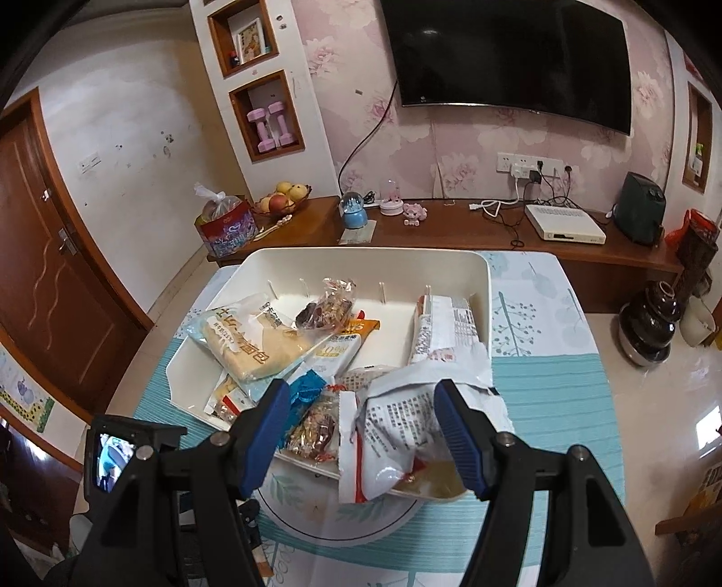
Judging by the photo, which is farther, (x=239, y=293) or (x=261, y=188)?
(x=261, y=188)

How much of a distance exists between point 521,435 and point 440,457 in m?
0.15

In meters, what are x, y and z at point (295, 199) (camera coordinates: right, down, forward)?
(-0.266, -0.451, 1.028)

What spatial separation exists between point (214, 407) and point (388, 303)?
0.26 m

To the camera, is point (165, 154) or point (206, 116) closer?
point (165, 154)

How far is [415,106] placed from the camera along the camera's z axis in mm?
860

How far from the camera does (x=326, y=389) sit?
22.6 centimetres

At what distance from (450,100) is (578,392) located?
41.96 inches

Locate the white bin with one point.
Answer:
(483,289)

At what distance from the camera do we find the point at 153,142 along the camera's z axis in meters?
1.35

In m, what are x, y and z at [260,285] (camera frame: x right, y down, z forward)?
(-0.151, -0.039, 0.391)

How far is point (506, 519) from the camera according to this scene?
0.04 meters

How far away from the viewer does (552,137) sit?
0.80m

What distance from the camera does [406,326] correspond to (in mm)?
337

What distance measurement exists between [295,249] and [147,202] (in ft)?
6.51

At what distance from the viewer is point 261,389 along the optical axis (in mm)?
236

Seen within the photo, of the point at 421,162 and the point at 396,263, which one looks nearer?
the point at 396,263

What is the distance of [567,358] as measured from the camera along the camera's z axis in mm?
254
